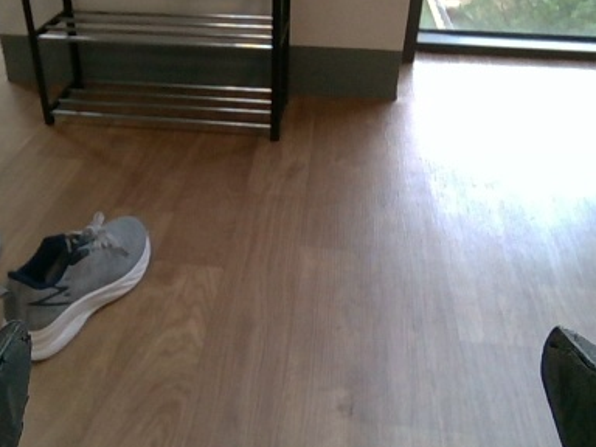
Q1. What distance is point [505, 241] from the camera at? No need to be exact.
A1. Approximately 102 centimeters.

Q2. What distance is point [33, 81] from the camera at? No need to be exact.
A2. Approximately 146 centimeters.

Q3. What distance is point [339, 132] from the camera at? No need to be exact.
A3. Approximately 131 centimeters.

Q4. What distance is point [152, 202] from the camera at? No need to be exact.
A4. Approximately 105 centimeters.

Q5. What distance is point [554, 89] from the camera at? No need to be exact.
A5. Approximately 155 centimeters.

